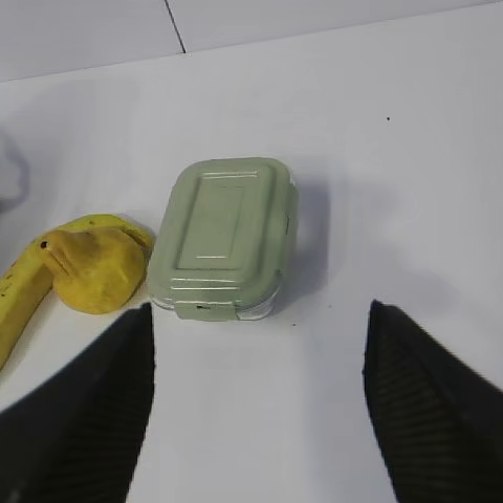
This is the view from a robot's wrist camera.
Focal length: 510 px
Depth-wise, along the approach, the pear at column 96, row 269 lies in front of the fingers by 25.8 centimeters.
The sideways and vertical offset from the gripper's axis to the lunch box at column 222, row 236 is 2.2 centimeters left and 9.0 centimeters down.
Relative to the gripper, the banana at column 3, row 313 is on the left.
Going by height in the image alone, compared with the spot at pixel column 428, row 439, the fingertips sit higher.
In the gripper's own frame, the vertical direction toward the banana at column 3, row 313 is down.
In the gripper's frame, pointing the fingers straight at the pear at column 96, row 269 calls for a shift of 12.1 centimeters left and 12.0 centimeters down.
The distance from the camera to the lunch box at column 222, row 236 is 38.8 centimeters.
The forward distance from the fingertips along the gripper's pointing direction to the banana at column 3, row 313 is 26.4 centimeters.
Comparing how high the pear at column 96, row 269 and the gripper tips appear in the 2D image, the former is higher.
